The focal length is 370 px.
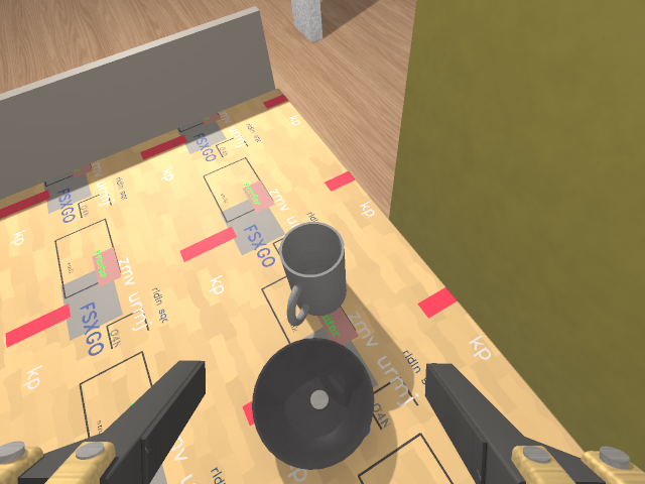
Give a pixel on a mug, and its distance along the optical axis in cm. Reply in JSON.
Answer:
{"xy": [310, 258], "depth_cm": 50.0}

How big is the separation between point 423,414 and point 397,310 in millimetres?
127

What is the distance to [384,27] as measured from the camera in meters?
2.421

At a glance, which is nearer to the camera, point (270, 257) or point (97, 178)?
point (270, 257)

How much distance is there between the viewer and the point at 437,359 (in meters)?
0.448

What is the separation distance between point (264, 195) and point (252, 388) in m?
0.303

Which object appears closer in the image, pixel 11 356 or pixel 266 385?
pixel 266 385

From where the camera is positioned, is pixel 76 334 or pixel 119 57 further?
pixel 119 57

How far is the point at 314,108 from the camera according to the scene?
203.1cm

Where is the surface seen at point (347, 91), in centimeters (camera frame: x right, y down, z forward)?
(14.0, -85.2, 209.1)

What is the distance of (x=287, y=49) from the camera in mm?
2365

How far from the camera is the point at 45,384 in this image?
1.533ft

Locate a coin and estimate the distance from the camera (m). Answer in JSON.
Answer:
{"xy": [319, 399], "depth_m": 0.428}

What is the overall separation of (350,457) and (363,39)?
8.185 ft

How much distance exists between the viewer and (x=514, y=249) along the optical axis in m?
0.873

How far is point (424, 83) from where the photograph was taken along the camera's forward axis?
0.888m

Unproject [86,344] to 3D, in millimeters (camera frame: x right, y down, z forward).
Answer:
(-315, 136, 492)

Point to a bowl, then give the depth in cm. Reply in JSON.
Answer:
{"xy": [294, 410], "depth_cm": 42.5}

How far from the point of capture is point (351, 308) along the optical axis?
0.492 meters

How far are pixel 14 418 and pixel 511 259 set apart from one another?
963 mm
